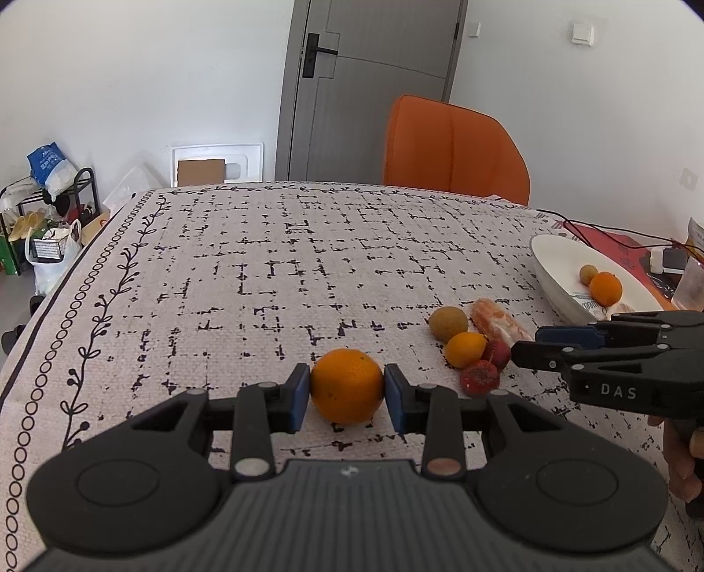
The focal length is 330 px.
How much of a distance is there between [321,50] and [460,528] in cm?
167.4

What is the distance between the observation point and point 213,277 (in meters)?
0.242

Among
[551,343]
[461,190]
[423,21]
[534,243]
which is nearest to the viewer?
[551,343]

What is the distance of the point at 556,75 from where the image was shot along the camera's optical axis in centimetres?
82.6

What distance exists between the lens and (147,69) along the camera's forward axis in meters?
1.039

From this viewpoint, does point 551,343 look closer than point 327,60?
Yes

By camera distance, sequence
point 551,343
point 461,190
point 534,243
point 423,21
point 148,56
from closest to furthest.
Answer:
point 551,343
point 534,243
point 461,190
point 148,56
point 423,21

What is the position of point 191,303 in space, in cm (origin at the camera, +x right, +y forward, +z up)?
(-11.1, 21.2, -0.7)

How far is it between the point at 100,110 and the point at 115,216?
1.441 m

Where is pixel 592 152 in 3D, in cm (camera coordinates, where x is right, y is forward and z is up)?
(80.3, 77.8, 46.5)

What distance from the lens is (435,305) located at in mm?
257

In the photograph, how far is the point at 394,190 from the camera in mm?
473

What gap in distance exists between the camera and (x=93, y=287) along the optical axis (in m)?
0.207

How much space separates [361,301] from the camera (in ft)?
0.797

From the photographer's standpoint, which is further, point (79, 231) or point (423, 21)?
point (423, 21)

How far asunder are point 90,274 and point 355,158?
157.1 centimetres

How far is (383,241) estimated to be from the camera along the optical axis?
32.3cm

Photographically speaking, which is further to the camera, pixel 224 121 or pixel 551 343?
pixel 224 121

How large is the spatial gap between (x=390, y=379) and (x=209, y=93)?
1605mm

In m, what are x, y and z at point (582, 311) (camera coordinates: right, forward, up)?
(0.195, 0.223, -0.015)

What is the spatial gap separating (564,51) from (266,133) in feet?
4.509

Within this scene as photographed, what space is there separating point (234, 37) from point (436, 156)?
116.6cm

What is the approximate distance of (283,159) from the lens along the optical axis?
152.5cm
